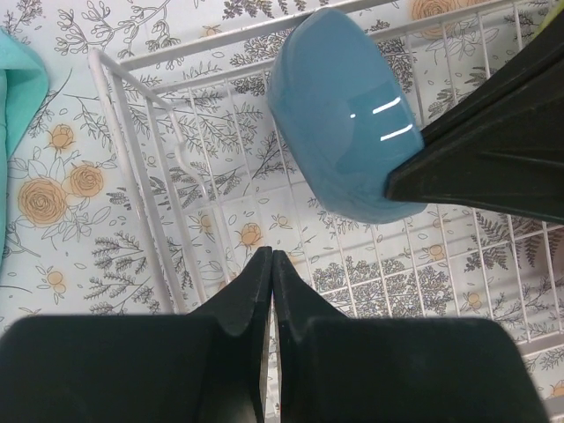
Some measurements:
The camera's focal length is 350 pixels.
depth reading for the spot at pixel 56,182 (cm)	28.2
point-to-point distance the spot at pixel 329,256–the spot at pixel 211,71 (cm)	18.3
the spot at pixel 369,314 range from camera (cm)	31.2
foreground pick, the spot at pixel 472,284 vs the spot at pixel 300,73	spot at pixel 300,73
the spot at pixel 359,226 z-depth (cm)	30.0
